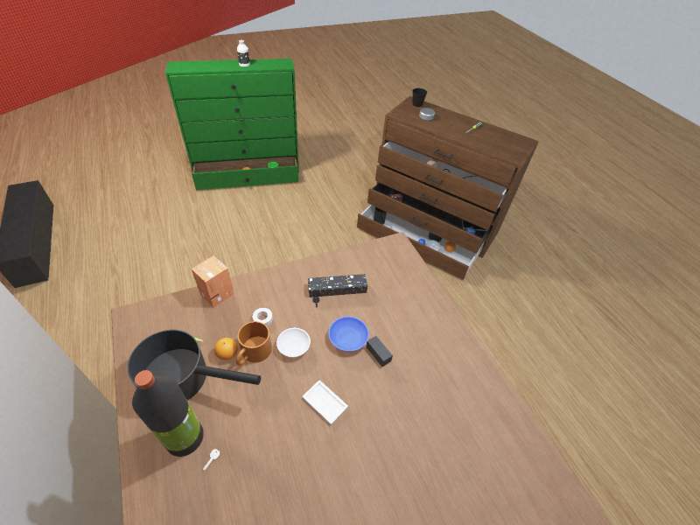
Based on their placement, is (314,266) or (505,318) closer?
(314,266)

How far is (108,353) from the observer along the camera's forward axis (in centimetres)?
200.6

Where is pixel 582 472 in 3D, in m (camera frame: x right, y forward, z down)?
(0.989, 1.758, 0.896)

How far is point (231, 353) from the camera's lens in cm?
110.0

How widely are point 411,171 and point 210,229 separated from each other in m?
1.30

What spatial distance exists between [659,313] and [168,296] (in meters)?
2.57

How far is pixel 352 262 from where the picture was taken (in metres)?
1.39

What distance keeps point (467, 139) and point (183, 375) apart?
1817 millimetres

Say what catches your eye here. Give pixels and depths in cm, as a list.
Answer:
- mug (252, 339): 117.3 cm
- pot (178, 361): 111.4 cm
- bowl (348, 333): 120.2 cm
- bottle (167, 413): 80.0 cm

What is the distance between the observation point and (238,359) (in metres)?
1.07

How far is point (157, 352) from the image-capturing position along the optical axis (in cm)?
111.0

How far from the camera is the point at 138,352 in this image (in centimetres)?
104.7

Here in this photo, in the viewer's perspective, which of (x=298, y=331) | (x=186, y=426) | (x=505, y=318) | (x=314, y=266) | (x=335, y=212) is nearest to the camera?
(x=186, y=426)

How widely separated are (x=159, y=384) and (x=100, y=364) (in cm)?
146.3

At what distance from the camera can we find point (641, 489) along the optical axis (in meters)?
1.73

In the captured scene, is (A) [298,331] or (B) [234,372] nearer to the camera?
(B) [234,372]

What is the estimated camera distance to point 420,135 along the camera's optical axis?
89.39 inches

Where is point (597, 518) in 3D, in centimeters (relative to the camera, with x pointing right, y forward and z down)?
(55.2, 92.2, 57.2)
